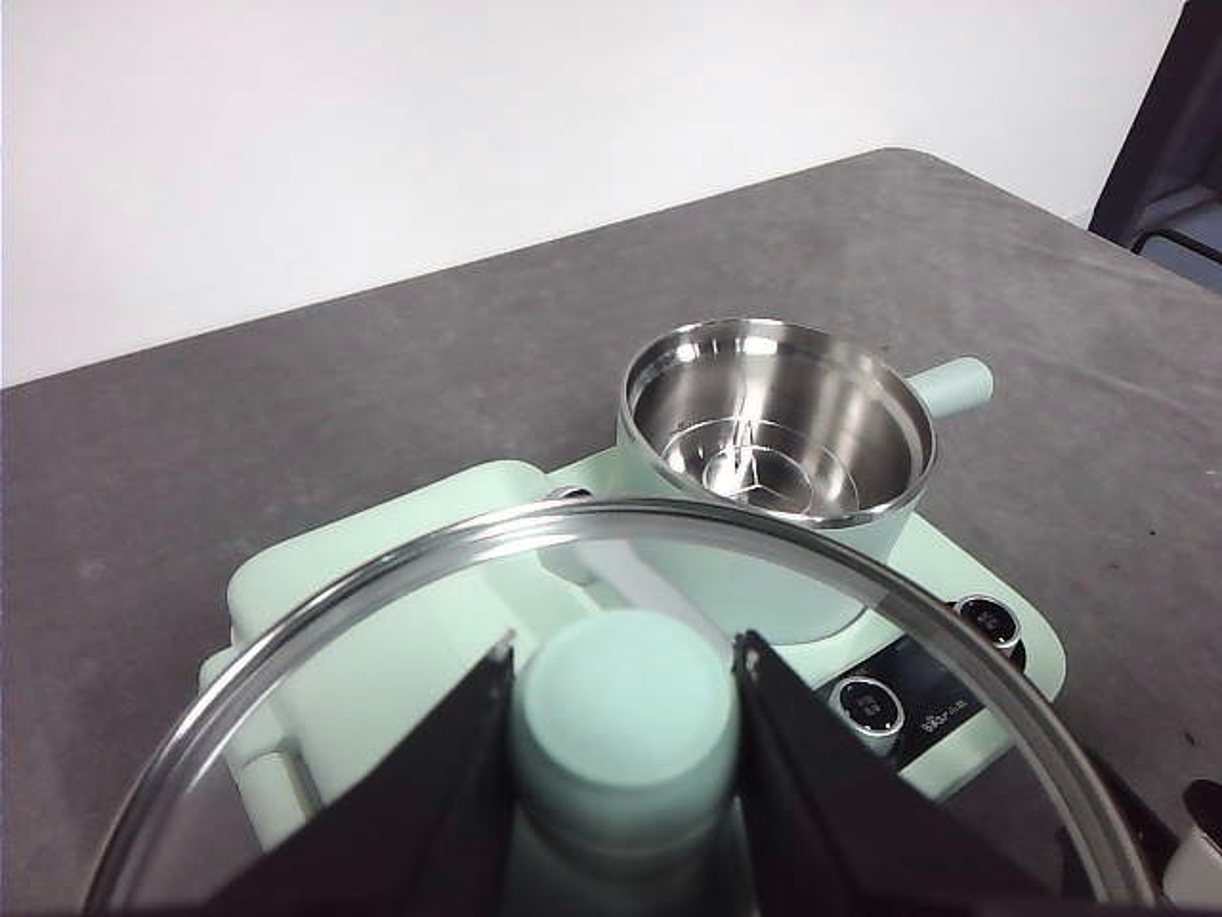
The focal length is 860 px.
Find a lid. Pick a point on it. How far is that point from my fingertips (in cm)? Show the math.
Where the fingertips would meet: at (632, 667), depth ≈ 12.3 cm
Lid: at (382, 633), depth ≈ 37.9 cm
Ahead = object depth − fingertip depth = 37.9 − 12.3 = 25.6 cm
Right of the fingertips ≈ -10.7 cm
Down from the fingertips ≈ 4.6 cm
Distance = √(ahead² + right² + down²) = √(25.6² + (-10.7)² + 4.6²) = 28.1 cm
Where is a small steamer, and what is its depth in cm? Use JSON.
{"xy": [776, 447], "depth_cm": 48.8}
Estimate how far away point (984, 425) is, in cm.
67.0
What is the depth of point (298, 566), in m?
0.40
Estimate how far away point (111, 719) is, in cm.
43.1
